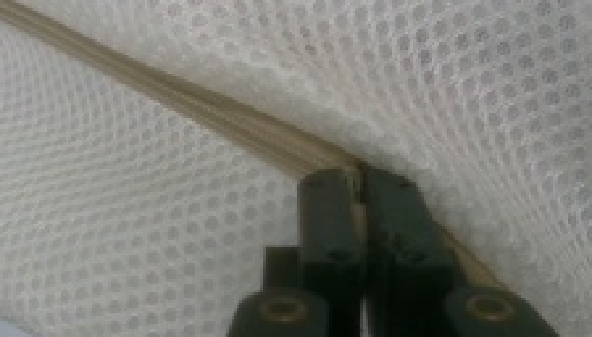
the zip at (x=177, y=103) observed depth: 12 centimeters.
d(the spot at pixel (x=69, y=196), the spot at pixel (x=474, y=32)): 9 centimeters.
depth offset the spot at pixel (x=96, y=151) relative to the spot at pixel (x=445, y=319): 6 centimeters.
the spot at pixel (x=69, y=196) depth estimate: 12 centimeters.
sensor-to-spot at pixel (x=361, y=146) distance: 10 centimeters.
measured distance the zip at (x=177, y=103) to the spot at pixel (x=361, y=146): 4 centimeters.
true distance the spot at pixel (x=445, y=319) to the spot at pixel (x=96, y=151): 9 centimeters.
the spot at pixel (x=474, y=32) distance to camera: 9 centimeters.
